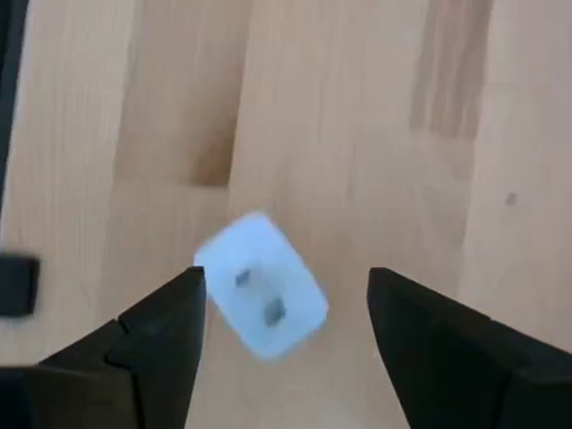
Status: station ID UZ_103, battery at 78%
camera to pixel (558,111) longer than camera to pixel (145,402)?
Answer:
yes
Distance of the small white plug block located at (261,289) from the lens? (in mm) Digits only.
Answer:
161
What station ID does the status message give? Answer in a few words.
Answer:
Station ID UZ_103
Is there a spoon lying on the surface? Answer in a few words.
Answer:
No, there's no spoon.
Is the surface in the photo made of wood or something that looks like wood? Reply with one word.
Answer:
Yes
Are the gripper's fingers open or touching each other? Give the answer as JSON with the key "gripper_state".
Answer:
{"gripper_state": "open"}
